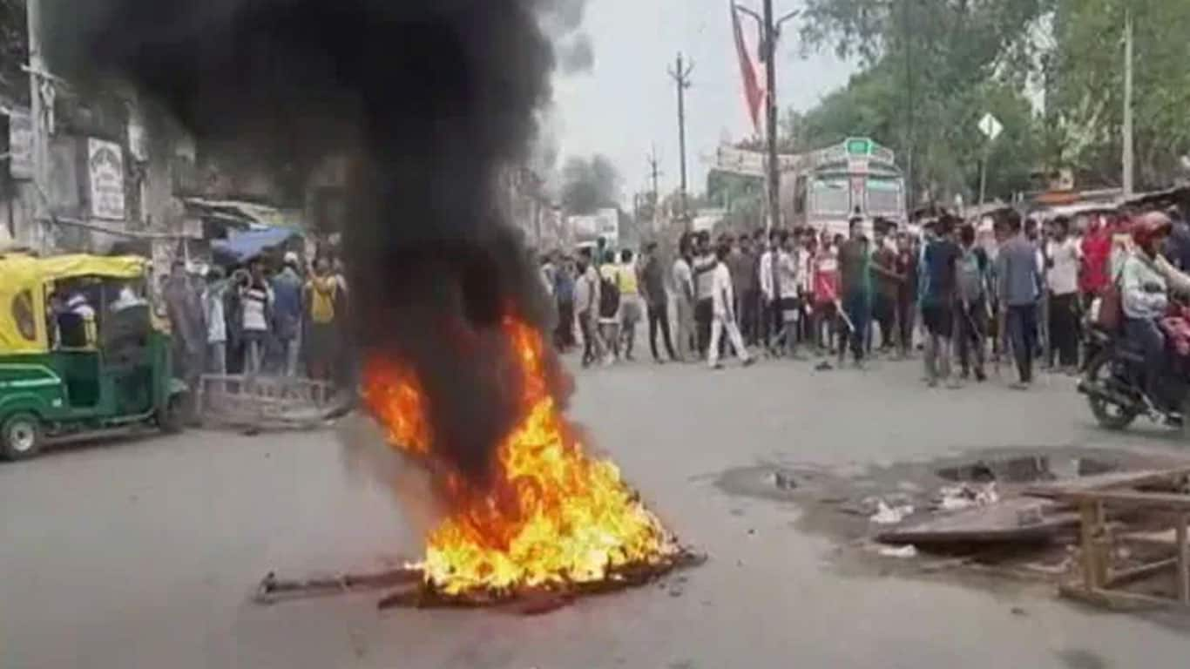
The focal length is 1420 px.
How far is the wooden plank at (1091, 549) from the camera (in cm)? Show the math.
Opposite edges: (1089, 498), (1094, 589)
Real span ≈ 36.5 cm
Apparent span = √((1094 − 1089)² + (589 − 498)²) = 91 px
Depth = focal length × real span / apparent span = 1420 × 36.5 / 91 = 569.6 cm
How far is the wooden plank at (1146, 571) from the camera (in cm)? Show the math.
Opposite edges: (1109, 580), (1176, 561)
Real span ≈ 28.6 cm
Apparent span = √((1176 − 1109)² + (580 − 561)²) = 70 px
Depth = focal length × real span / apparent span = 1420 × 28.6 / 70 = 580.2 cm
